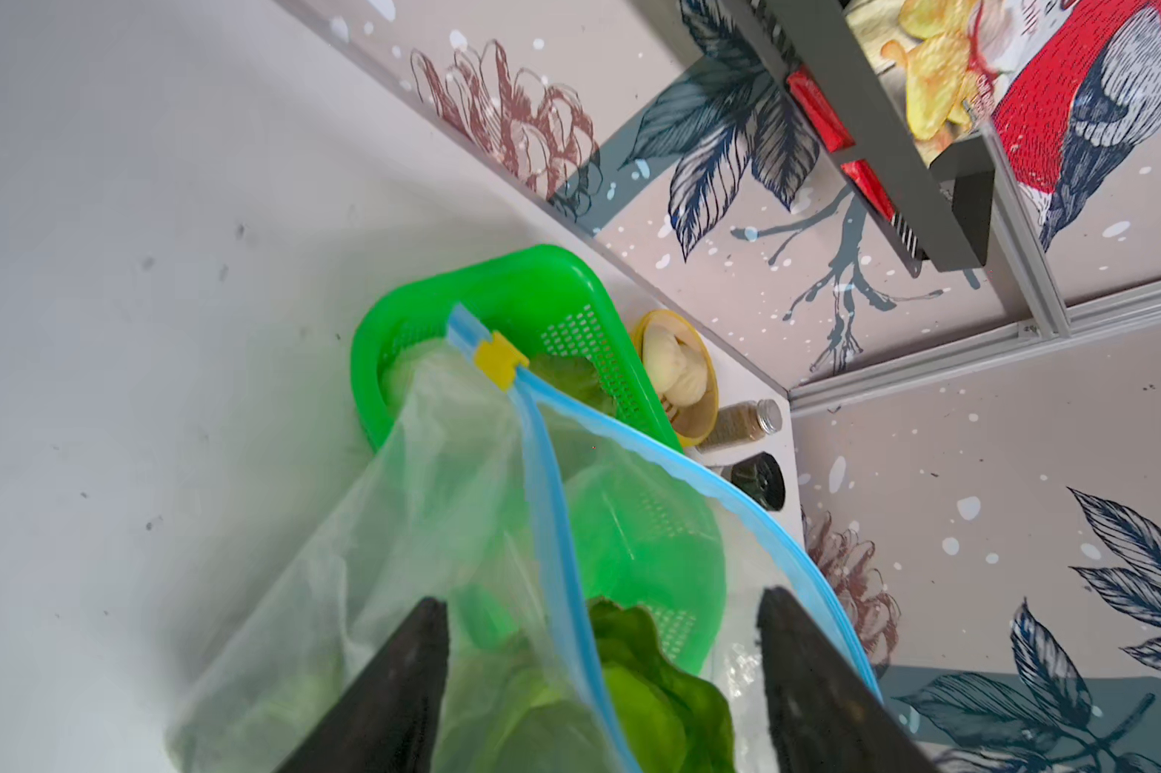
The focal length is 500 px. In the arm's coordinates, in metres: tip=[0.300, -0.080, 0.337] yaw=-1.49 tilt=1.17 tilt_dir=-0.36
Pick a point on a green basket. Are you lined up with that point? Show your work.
Green basket: at (535, 292)
Spot straight below the gripper: (208, 628)
Offset right in the image ≈ 0.174 m
Offset up in the image ≈ 0.272 m
Image right, in the arm's axes = (cos(yaw), sin(yaw)) = (cos(-1.49), sin(-1.49)) = (0.081, -0.997)
Image up, in the arm's axes = (-sin(yaw), cos(yaw)) = (0.997, 0.081)
Move = offset right · image right + offset up · image up = 0.174 · (0.081, -0.997) + 0.272 · (0.997, 0.081) = (0.285, -0.151) m
Target = tip + move = (0.300, -0.080) + (0.285, -0.151) = (0.585, -0.231) m
Distance to move = √(0.285² + (-0.151)²) = 0.323 m
Lined up (within 0.02 m)? 0.323 ≥ 0.02, so no
